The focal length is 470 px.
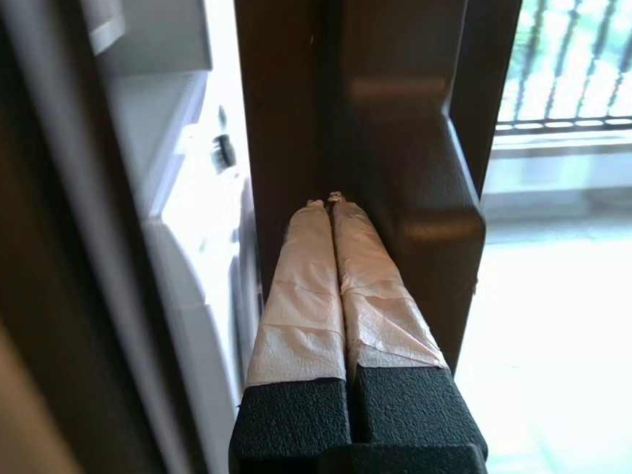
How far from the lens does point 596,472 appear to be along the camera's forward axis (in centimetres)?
117.6

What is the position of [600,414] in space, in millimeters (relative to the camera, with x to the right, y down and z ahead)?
(771, 482, 1312)

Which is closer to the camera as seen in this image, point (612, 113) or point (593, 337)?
point (593, 337)

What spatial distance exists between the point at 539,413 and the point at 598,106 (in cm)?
148.4

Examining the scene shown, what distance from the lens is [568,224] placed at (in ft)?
6.859

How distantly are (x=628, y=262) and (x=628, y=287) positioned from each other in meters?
0.165

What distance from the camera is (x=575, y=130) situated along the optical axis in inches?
84.93

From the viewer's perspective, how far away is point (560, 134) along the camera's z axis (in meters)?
2.135

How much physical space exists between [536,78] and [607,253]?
774mm

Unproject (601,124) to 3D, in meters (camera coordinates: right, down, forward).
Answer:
(1.265, -0.500, 2.168)

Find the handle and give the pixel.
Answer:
(416, 193)

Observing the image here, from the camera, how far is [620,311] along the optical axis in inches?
64.77

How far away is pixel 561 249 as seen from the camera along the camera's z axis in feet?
6.380

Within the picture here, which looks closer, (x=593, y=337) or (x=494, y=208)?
(x=593, y=337)

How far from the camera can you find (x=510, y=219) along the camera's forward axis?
212.3cm

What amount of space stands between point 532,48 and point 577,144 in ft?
1.468

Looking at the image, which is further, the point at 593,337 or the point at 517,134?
the point at 517,134

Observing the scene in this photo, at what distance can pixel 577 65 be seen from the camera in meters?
2.027
